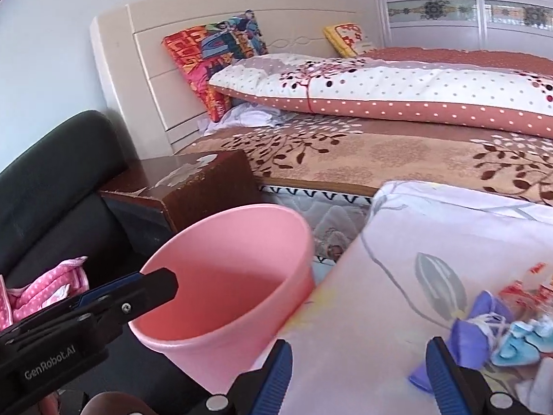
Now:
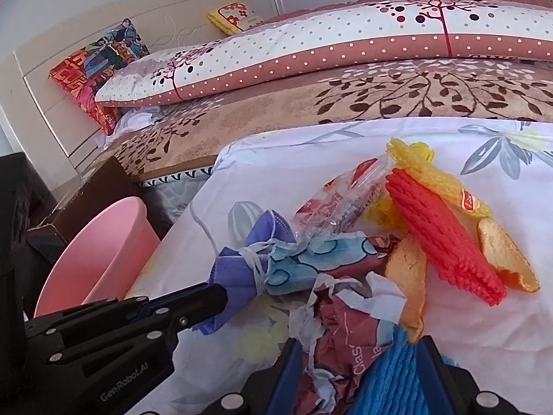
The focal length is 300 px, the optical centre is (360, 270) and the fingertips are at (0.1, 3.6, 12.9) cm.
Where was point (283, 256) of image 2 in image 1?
[520, 334]
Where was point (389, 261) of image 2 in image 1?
out of view
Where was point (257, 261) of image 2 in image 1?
[489, 331]
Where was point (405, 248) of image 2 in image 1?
out of view
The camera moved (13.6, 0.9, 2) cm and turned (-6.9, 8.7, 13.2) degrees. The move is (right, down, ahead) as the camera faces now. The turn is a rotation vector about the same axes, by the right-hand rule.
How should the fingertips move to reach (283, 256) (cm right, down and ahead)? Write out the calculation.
In image 1: (520, 334)
Lens distortion: too large to triangulate
Depth: about 18.3 cm
Right of the camera = (x - centre x) * depth / focal length = (283 - 360) * 18.3 / 300 = -4.7 cm
Down from the camera = (y - centre y) * depth / focal length = (256 - 270) * 18.3 / 300 = -0.9 cm
Offset = (right, down, depth) - fingertips = (-4.7, -0.9, 18.3) - (0.1, 3.6, 12.9) = (-4.8, -4.5, 5.4) cm
If I closed now, would that point be between the fingertips? no
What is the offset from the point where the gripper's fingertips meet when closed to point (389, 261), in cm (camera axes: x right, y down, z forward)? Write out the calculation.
In image 1: out of view, so can't triangulate
Depth: about 18.4 cm
Right of the camera = (x - centre x) * depth / focal length = (389 - 360) * 18.4 / 300 = 1.8 cm
Down from the camera = (y - centre y) * depth / focal length = (261 - 270) * 18.4 / 300 = -0.6 cm
Offset = (right, down, depth) - fingertips = (1.8, -0.6, 18.4) - (0.1, 3.6, 12.9) = (1.7, -4.2, 5.5) cm
If I closed now, would that point be between the fingertips? no
